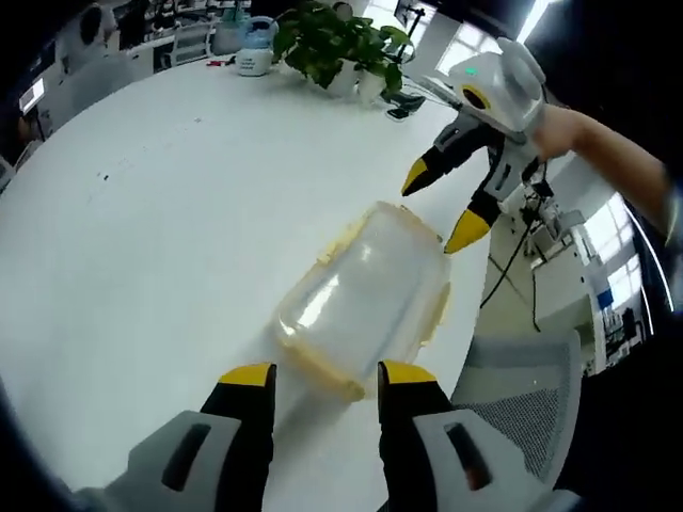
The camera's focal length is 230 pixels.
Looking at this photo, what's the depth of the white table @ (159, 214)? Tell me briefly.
Somewhere near 0.213 meters.
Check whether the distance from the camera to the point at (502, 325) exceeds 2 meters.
nope
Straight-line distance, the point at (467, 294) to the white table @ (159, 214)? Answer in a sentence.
The distance is about 0.451 meters.
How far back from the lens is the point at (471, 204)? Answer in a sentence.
I'd estimate 0.171 meters.
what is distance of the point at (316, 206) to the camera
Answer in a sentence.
I'd say 0.293 meters.
